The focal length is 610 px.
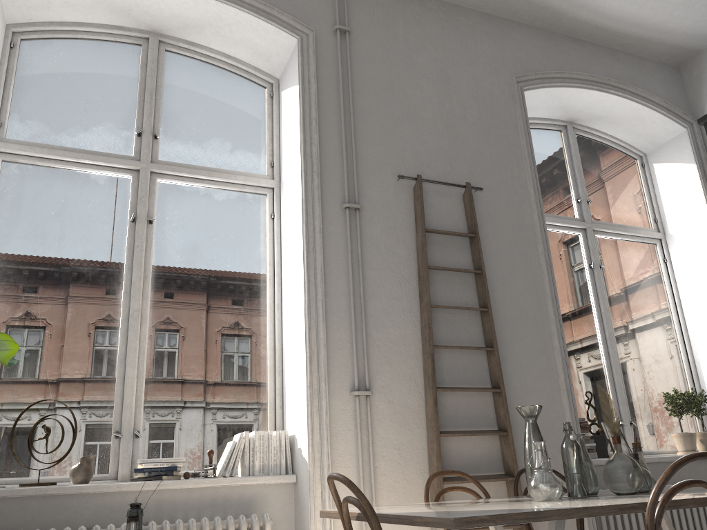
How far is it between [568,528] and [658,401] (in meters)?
1.82

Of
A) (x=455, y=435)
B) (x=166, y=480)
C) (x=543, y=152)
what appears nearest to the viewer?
(x=166, y=480)

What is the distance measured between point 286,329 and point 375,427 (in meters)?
0.84

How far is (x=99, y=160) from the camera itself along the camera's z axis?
12.5 feet

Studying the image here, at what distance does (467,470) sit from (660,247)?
3245mm

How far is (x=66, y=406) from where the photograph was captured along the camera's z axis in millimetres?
3129

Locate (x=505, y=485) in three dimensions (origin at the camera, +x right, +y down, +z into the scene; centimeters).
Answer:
(90, 128, 365)

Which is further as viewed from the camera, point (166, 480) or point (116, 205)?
point (116, 205)

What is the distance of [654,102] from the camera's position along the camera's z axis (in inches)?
214

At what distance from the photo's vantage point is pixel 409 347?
3704 millimetres

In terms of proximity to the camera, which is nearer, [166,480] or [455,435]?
[166,480]

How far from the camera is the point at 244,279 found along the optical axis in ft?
13.1

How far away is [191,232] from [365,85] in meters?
1.56

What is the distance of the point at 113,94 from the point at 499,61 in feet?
9.50

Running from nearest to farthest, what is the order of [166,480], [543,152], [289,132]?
[166,480]
[289,132]
[543,152]

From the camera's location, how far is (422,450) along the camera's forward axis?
3.52m

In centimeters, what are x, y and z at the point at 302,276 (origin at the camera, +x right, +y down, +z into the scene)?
(-30, 4, 361)

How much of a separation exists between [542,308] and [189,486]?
2529 mm

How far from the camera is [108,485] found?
3037 mm

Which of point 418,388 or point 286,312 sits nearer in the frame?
point 418,388

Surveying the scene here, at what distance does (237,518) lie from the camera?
318cm

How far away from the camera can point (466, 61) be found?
470cm

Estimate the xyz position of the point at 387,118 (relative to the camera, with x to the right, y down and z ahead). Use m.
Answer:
(0.24, -1.05, 4.22)
